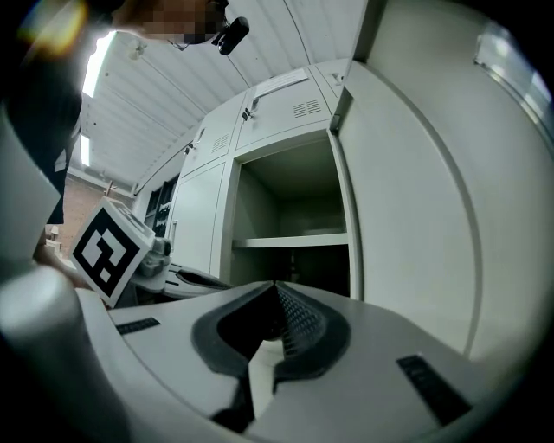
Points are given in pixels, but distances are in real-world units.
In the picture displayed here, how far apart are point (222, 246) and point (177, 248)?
0.205 m

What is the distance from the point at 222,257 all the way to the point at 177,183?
40.5 cm

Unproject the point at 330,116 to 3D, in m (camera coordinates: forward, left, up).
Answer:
(0.232, -0.116, 0.228)

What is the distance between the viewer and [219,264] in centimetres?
25.0

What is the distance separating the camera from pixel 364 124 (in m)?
0.127

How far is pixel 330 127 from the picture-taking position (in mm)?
213

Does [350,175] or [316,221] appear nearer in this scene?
[350,175]

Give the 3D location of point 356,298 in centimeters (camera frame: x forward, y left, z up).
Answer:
(13.9, -10.2, -10.2)

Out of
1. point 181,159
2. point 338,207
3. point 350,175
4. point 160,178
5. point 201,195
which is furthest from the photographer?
point 160,178

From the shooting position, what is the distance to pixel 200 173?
0.377m

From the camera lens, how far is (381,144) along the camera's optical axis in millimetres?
106

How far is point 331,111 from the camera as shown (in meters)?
0.234

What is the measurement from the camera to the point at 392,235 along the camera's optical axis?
103mm

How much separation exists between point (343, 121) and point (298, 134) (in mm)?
99

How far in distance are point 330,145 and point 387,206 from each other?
0.222 meters

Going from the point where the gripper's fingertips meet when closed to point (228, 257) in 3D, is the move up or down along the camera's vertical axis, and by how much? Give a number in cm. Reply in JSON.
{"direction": "down", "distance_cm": 2.9}

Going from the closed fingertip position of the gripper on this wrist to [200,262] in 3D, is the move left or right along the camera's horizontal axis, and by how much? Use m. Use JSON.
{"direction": "left", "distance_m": 0.176}

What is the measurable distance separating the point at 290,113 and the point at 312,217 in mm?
423

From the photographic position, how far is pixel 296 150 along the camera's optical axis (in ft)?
0.938

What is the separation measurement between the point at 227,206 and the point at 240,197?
0.063 m

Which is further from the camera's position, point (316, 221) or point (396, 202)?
point (316, 221)

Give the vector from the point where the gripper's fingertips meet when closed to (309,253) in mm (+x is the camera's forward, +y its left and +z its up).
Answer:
(419, -140, -89)

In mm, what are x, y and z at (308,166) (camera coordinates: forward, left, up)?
(358, -90, 154)

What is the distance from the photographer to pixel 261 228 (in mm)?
457

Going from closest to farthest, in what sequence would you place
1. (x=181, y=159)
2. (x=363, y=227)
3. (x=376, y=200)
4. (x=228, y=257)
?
1. (x=376, y=200)
2. (x=363, y=227)
3. (x=228, y=257)
4. (x=181, y=159)

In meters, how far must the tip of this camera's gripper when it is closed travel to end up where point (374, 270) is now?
0.123
